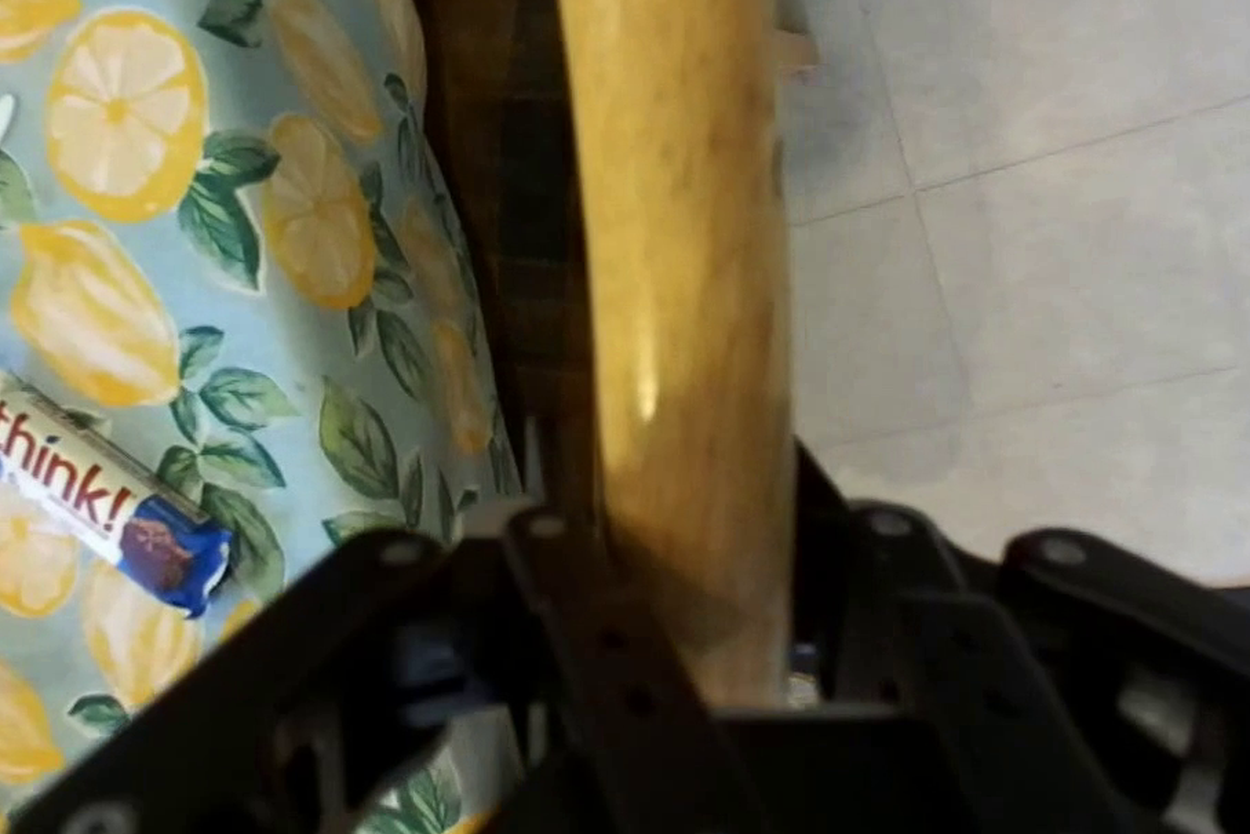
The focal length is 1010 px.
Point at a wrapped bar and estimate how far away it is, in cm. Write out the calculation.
Pixel: (102, 492)
Edges: (67, 525), (122, 450)
Size in the image = sqrt((122 - 67)^2 + (525 - 450)^2) = 93 px
Real size ≈ 3.7 cm
Distance from the camera = focal length * real size / size in the image = 1010 * 3.7 / 93 = 40.2 cm
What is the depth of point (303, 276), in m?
0.386
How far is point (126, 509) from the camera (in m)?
0.402
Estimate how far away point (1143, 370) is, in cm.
96.2
